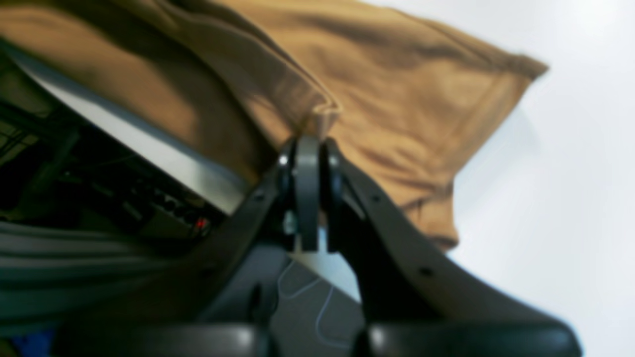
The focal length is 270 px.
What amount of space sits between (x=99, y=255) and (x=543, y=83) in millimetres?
392

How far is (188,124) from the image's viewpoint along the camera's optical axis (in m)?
0.173

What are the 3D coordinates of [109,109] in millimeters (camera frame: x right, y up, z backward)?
(-156, 52, -202)

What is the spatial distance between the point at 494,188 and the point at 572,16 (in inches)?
6.52

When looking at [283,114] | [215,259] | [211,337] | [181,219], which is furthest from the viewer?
[181,219]

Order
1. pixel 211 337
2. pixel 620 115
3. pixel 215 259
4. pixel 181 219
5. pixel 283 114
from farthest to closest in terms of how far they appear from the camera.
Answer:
pixel 181 219 > pixel 620 115 > pixel 283 114 > pixel 215 259 > pixel 211 337

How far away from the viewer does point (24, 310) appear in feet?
0.600

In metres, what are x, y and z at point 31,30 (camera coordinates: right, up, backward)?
(-0.178, 0.092, -0.165)

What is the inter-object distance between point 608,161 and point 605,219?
0.042 metres

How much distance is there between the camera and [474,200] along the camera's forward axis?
189mm

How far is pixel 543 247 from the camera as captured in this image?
180 millimetres

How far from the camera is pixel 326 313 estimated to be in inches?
29.89

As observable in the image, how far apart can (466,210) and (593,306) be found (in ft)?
0.321

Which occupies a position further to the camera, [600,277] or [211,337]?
[600,277]

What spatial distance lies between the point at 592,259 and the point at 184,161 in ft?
0.943

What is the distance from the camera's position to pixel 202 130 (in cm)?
17.2

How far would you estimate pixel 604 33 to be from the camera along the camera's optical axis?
8.41 inches

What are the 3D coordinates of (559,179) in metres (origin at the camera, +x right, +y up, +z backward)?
(0.171, -0.001, -0.191)

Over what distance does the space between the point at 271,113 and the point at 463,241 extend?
5.89 inches

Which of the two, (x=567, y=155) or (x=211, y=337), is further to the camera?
(x=567, y=155)

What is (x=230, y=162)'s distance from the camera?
0.170 m

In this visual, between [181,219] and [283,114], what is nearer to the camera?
[283,114]

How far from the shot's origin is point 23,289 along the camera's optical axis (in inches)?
7.14
